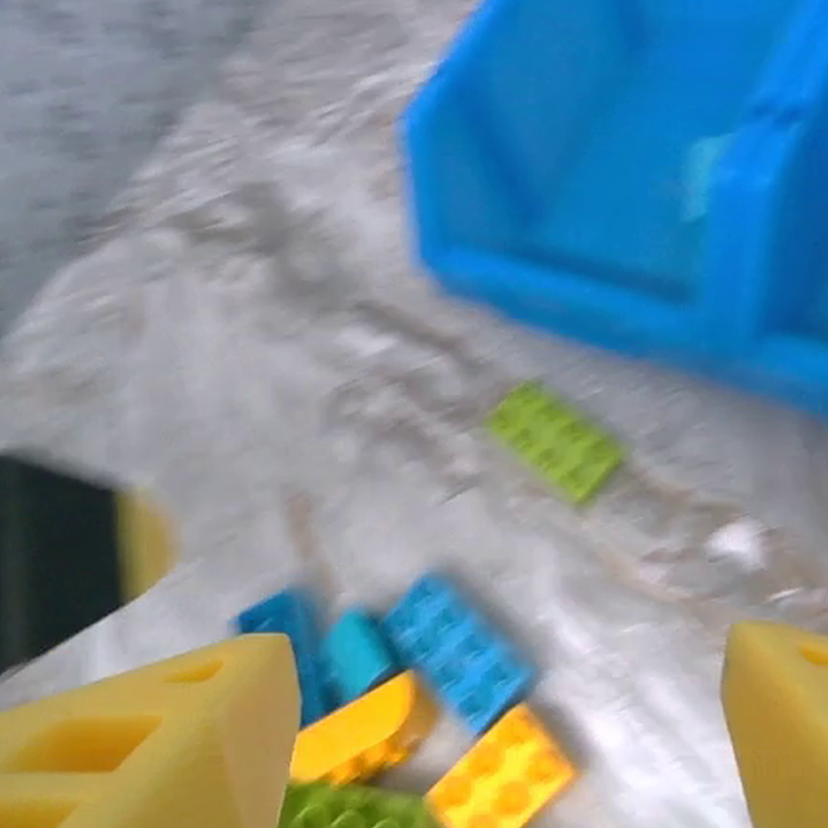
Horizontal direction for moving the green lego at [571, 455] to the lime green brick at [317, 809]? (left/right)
Left

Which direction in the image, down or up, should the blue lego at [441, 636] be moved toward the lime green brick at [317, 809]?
Down

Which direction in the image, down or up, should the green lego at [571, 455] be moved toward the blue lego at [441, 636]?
Down

